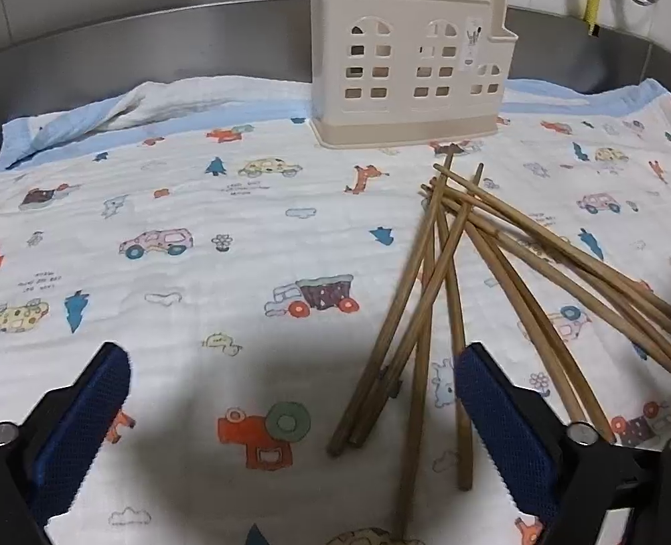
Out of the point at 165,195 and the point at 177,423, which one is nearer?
the point at 177,423

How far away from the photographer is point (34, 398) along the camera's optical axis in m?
0.177

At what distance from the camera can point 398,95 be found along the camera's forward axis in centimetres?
32.8

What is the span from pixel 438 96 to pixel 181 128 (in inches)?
9.74

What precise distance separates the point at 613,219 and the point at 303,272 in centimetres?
28.0

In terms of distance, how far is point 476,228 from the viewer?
0.289 m

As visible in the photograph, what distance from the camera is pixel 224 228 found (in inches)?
10.90

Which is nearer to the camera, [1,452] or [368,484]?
[1,452]

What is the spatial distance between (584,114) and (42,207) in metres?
0.636

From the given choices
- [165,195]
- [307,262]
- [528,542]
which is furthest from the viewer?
[165,195]

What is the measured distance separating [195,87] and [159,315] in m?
0.263

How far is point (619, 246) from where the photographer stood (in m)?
0.287

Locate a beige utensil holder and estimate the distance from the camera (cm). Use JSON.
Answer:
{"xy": [406, 63], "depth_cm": 30.6}

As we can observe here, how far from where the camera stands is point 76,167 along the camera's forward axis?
0.321m

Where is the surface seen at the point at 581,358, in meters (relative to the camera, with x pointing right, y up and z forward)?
(0.151, -0.056, 0.218)

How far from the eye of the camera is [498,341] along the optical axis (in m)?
0.228

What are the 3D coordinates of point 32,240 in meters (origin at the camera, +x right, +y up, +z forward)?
(-0.232, 0.019, 0.256)

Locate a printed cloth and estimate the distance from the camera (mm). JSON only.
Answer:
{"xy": [168, 281], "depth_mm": 241}

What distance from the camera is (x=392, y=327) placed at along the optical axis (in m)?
0.228
